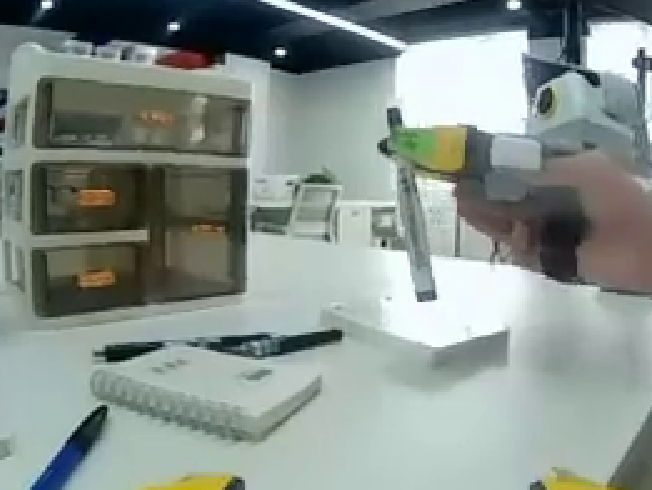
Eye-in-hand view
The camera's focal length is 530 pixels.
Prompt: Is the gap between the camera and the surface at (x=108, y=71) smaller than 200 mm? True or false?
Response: False.

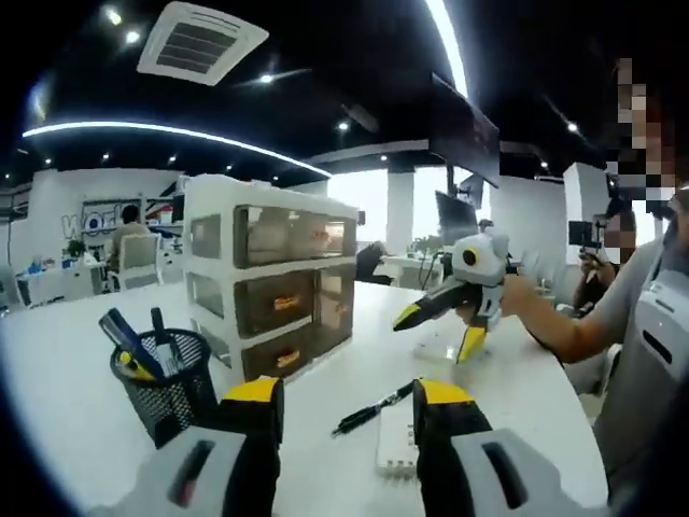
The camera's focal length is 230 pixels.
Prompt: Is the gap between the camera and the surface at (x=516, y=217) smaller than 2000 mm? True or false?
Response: False.

